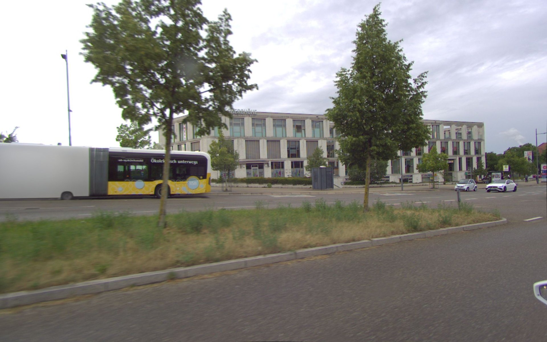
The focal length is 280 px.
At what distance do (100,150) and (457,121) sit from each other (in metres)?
81.3

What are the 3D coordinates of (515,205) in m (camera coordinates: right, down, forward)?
(11.11, 1.47, 13.01)

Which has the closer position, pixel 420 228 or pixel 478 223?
pixel 420 228

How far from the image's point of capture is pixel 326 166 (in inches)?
1372

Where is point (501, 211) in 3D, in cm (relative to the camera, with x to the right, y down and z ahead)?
(900, 147, 1119)

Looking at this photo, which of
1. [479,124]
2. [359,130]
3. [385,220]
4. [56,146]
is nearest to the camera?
[385,220]

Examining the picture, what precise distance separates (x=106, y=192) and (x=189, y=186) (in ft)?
17.1

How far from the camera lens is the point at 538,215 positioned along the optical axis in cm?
1001

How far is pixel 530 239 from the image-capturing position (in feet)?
21.1

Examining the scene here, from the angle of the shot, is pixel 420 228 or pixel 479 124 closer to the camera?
pixel 420 228

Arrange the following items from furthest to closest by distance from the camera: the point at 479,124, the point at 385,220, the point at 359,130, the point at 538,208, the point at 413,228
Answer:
the point at 479,124, the point at 538,208, the point at 359,130, the point at 385,220, the point at 413,228

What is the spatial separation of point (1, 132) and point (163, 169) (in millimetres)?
37272

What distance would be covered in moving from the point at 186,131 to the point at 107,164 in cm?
3472

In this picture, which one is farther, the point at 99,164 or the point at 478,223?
the point at 99,164

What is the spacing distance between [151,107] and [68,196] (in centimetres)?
1500

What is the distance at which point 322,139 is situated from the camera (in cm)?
5802

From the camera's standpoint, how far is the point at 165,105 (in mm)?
6943

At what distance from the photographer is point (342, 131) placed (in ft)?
35.0

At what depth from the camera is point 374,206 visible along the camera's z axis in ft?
36.4

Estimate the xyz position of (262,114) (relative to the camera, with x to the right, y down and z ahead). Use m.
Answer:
(-2.40, -10.70, 53.08)

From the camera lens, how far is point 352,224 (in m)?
7.26

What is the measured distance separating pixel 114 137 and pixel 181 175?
6.89 metres

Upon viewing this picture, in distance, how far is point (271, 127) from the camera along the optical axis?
177ft
